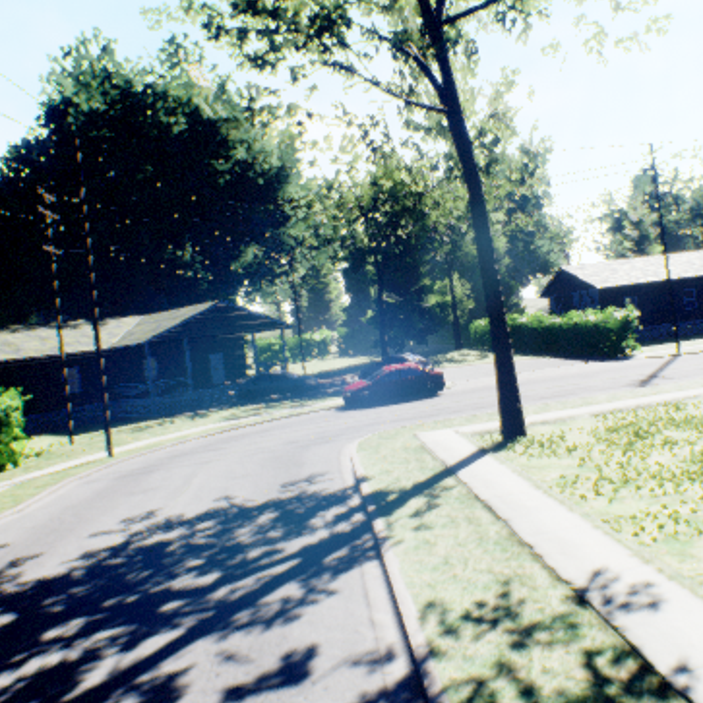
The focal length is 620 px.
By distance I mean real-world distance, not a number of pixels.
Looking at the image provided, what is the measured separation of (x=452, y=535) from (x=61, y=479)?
15.6 meters

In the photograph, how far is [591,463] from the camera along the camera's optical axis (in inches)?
532

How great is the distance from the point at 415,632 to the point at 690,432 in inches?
411

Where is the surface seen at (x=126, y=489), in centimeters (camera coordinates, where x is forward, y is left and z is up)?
(1881, 616, -379)

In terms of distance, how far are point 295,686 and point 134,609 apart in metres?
3.85

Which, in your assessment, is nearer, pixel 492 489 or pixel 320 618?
pixel 320 618

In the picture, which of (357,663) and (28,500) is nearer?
(357,663)

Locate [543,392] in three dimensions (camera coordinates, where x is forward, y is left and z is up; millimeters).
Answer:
(25717, -8242, -1703)

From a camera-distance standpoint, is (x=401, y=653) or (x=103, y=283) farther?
(x=103, y=283)

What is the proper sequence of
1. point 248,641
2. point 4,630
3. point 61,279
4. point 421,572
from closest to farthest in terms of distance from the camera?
point 248,641 → point 421,572 → point 4,630 → point 61,279

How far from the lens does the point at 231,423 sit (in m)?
29.9

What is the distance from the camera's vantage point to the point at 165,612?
31.2ft

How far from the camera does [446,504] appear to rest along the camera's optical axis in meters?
12.0

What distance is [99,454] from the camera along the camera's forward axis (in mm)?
26036

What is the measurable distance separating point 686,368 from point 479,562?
21976 mm

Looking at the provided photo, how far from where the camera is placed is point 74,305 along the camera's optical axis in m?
51.7

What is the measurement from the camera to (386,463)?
16.3 metres

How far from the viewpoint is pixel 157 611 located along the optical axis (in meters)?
9.62

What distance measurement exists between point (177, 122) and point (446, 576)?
5568cm

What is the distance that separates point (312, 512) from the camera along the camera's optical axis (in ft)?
43.9

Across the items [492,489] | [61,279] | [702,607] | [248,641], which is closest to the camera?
[702,607]

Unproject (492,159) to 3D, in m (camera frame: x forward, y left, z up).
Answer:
(19.68, -4.73, 6.37)

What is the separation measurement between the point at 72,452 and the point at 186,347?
13943mm
